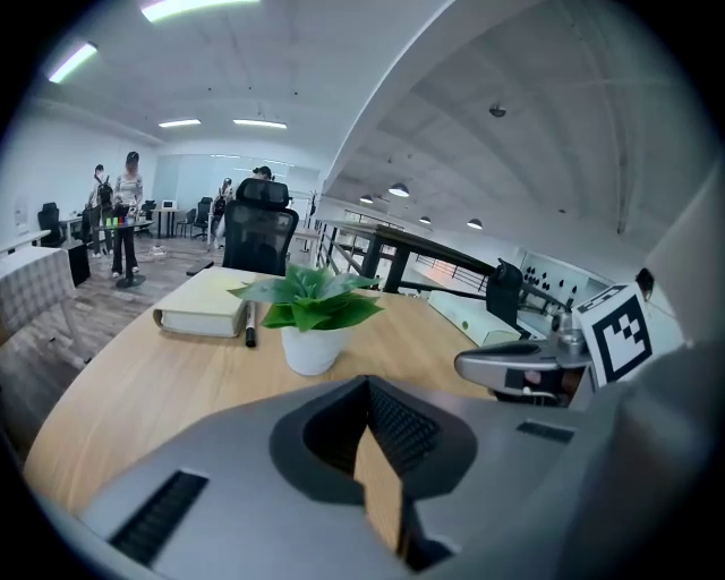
Looking at this photo, what's the depth of the small white pot (meters)? No need to be exact. If something is missing from the image, reply n/a.

0.2

